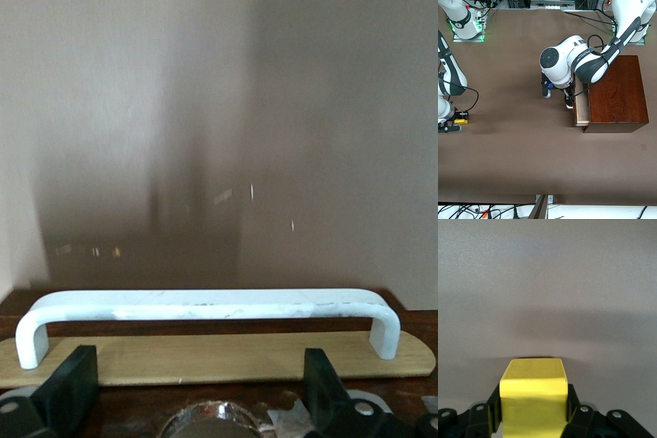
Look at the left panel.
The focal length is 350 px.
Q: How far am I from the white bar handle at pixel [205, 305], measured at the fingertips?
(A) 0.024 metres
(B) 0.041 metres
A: (A)
